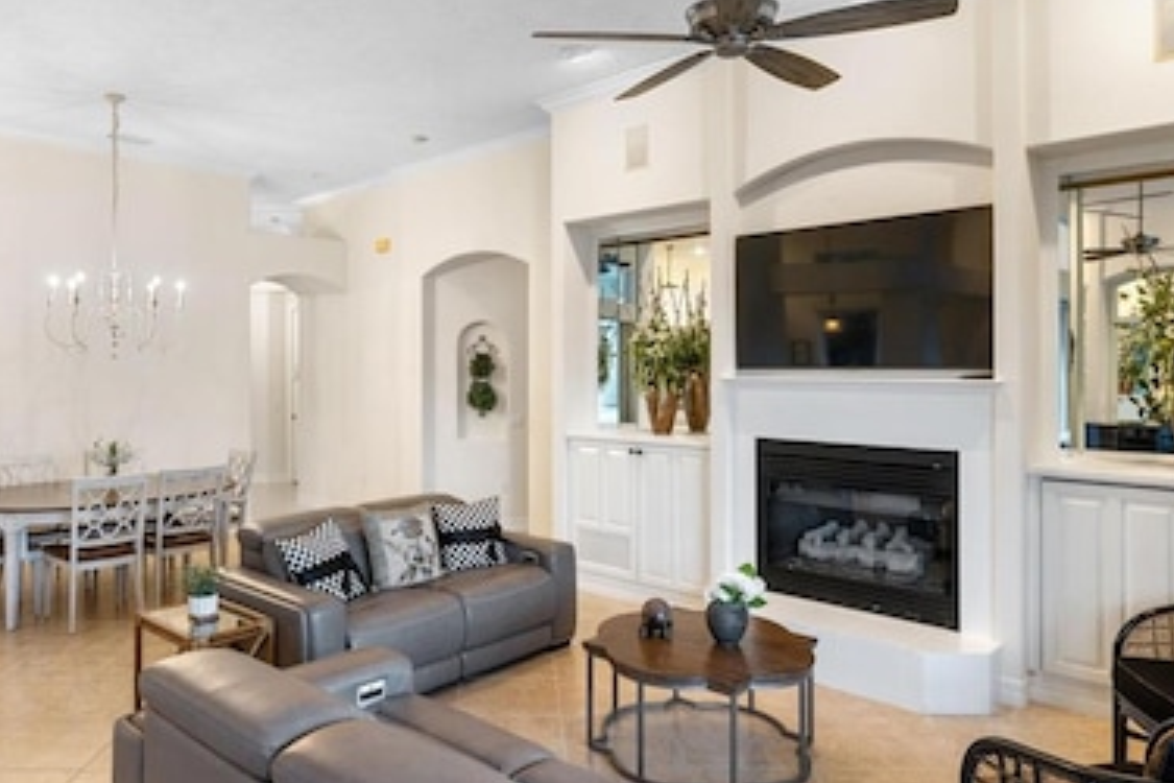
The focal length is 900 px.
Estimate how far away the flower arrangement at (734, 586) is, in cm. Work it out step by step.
Opposite edges: (707, 595), (768, 594)
True size ≈ 25.4 cm
Size in pixels = √((768 − 707)² + (595 − 594)²) = 61 px
Distance = focal length × true size / size in pixels = 900 × 25.4 / 61 = 374.8 cm
